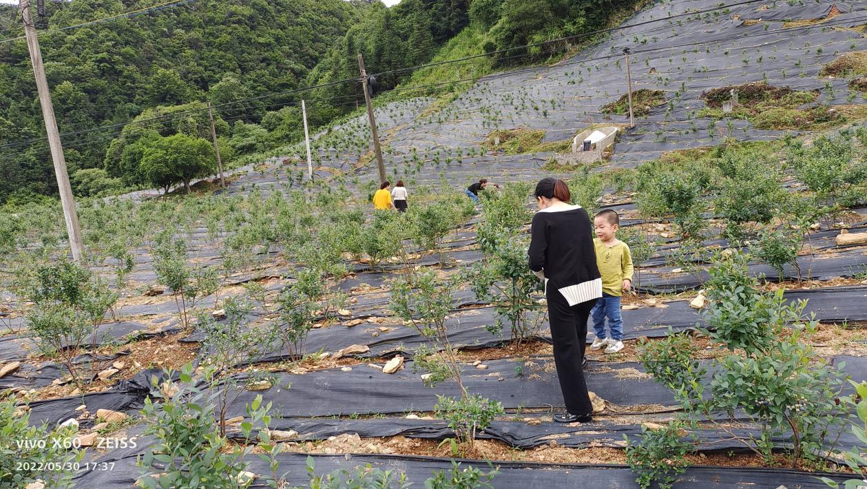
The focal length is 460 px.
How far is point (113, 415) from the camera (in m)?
4.148
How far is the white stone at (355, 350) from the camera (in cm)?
494.5
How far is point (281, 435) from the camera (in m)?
3.465
